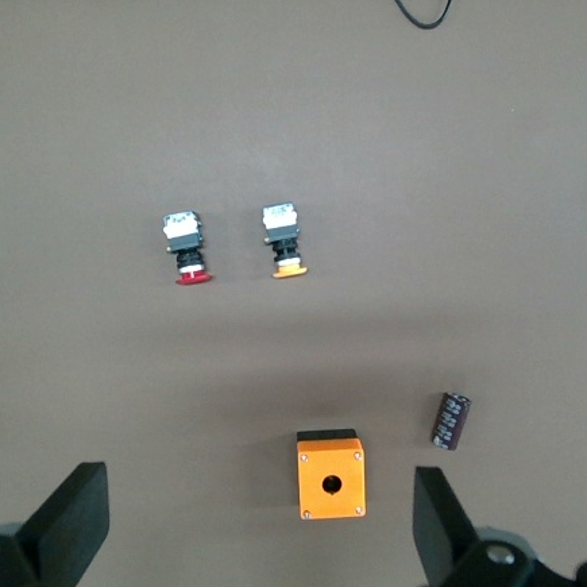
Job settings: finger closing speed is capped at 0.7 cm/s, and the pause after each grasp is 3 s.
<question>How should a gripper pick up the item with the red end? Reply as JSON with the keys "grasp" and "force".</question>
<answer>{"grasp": "across the sides of its body, away from the red end", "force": "gentle"}</answer>
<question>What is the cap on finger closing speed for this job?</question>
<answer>The finger closing speed is capped at 0.7 cm/s.</answer>
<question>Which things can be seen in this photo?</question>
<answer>Two push-button switches, an orange box, a dark cylinder, part of a cable, gripper fingers</answer>
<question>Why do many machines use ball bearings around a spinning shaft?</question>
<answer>They reduce friction by letting the shaft roll on balls instead of sliding.</answer>
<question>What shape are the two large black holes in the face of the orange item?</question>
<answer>There is only one, and it's round</answer>
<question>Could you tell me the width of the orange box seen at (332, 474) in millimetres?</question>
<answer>74</answer>
